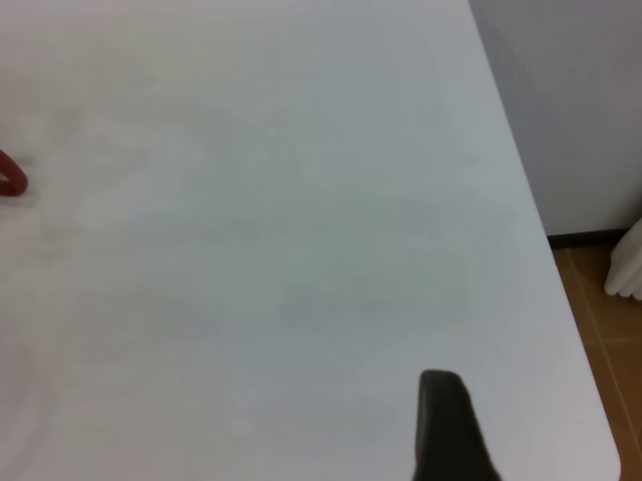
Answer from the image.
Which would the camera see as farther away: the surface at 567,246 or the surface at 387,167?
The surface at 567,246
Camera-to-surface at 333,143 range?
60 centimeters
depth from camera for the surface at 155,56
65 centimeters
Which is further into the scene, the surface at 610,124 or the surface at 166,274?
The surface at 610,124
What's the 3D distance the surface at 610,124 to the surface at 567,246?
61 centimeters
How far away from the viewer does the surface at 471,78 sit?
66 centimeters
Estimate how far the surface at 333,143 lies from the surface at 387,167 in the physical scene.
6 centimeters
